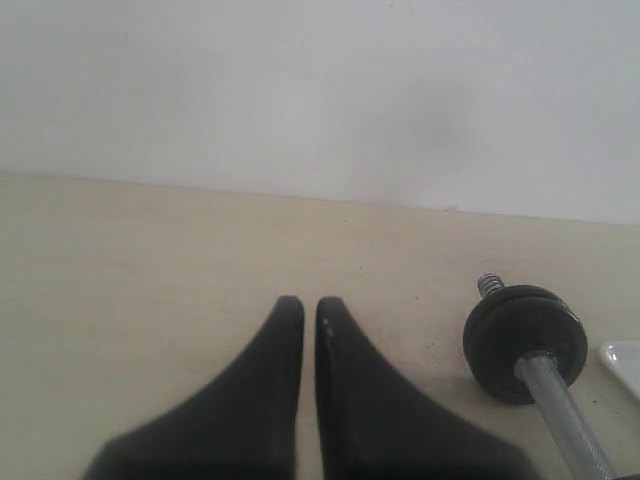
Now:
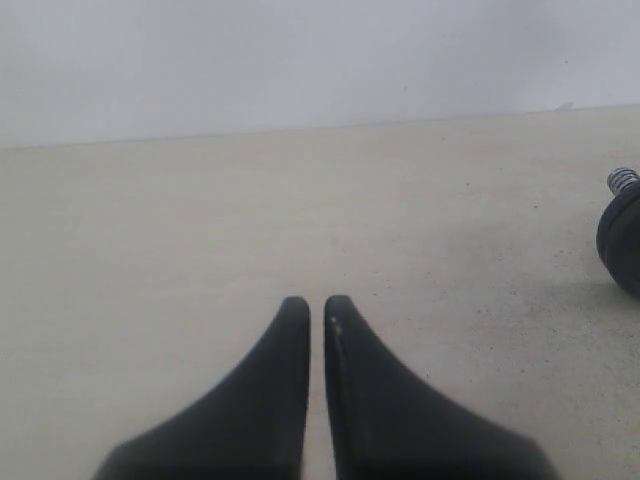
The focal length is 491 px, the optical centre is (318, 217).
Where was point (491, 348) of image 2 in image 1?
hidden
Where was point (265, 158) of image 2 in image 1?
[167, 222]
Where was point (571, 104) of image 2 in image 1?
[454, 207]
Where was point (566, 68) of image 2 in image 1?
[451, 176]
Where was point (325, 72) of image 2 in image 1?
[238, 148]
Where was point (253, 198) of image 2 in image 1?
[147, 263]
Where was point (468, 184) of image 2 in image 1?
[359, 270]
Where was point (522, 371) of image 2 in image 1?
hidden
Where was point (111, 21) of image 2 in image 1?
[23, 67]
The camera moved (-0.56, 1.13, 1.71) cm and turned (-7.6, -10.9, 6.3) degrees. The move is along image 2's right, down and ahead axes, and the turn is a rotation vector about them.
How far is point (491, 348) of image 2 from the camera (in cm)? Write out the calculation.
Match in image 1: hidden, so can't triangulate
Depth by eye ≈ 33.4 cm
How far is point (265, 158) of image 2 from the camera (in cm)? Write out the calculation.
Match in image 1: (167, 222)
Lens distortion: small
Corrected for the turn = (167, 222) rotated by (7.6, 10.9, -6.3) degrees = (262, 169)
Shift in y = 169 - 158 = 11 px
Pixels from centre = 169 - 217 = -48 px
Depth = (focal length × move down - pixels from centre × move ahead) / shift = (491 × 1.13 - (-48) × 1.71) / 11 = (554.83 - (-82.08)) / 11 = 636.91 / 11 = 57.9 cm
